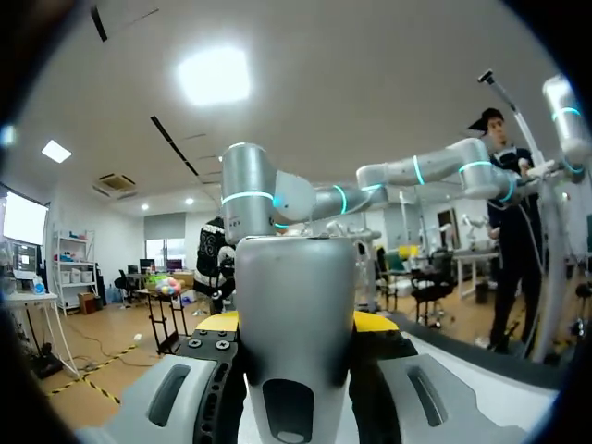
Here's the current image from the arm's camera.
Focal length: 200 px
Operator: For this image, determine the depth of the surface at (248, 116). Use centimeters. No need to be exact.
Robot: 199 cm
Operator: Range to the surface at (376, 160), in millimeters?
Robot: 3333 mm
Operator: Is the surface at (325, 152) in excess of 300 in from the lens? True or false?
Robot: false
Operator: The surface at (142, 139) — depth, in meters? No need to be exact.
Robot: 1.76 m
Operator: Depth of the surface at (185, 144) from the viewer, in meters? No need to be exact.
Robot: 2.23 m
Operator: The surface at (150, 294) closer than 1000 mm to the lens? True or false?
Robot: false
